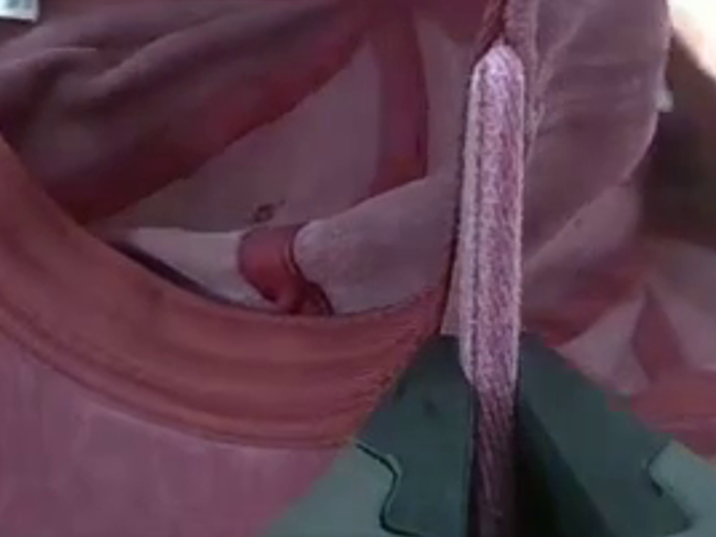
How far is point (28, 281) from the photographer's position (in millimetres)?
178

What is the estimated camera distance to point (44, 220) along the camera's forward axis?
0.593 ft

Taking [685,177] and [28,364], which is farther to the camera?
[685,177]

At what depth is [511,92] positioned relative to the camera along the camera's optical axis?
0.301ft

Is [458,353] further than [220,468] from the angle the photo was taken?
No

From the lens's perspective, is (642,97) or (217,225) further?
(217,225)

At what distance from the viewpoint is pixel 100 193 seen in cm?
18.7

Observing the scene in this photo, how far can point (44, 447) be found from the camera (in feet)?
0.57

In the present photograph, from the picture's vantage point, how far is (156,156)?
0.19m

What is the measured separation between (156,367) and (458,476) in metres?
0.12

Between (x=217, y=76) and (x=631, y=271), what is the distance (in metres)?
0.19

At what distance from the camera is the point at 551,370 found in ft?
0.30

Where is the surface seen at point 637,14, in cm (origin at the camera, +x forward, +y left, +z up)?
(11.8, -3.9, 3.6)

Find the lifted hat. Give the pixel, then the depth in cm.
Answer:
(209, 129), 18.7 cm

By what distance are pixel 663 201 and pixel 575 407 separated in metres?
0.27

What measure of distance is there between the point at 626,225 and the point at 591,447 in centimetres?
27.1

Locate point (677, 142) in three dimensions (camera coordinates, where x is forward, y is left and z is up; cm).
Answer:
(32.0, -12.1, 4.8)

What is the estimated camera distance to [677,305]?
0.31 metres
